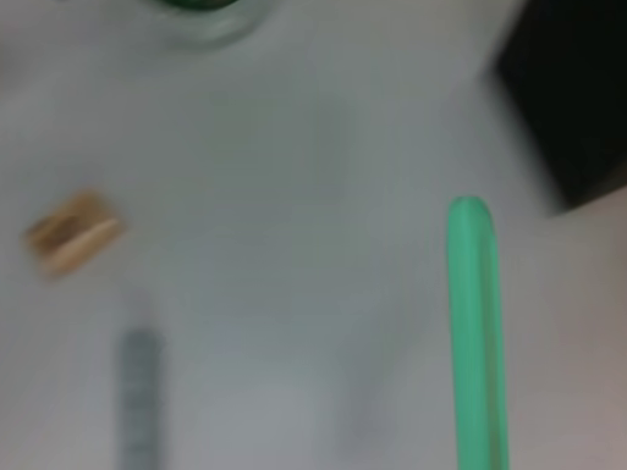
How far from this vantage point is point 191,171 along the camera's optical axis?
30.6cm

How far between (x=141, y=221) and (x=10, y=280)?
5.7cm

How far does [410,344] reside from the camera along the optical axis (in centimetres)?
28.7

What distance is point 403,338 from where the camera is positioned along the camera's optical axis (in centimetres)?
28.8

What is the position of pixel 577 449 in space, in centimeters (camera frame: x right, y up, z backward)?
(9.7, -8.0, -27.7)

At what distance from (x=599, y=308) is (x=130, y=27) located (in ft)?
0.743

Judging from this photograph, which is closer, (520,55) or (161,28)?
(520,55)

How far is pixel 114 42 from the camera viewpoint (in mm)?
321

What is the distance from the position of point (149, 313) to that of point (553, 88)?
17.4cm

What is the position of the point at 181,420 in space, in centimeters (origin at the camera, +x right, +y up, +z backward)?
(-5.0, -7.1, -28.2)

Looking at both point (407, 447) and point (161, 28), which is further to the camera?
point (161, 28)

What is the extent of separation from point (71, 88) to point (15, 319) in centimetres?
10.0

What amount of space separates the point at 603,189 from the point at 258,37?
0.504 feet

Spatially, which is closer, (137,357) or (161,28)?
(137,357)

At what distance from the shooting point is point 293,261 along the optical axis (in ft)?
0.972

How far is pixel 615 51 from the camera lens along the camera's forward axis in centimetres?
22.3

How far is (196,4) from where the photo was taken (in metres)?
0.284

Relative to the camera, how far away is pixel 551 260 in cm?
29.4

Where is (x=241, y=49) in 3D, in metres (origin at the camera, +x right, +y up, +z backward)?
(-0.031, 0.080, -0.319)

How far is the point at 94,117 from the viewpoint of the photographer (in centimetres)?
31.3

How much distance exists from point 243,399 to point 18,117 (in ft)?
0.502
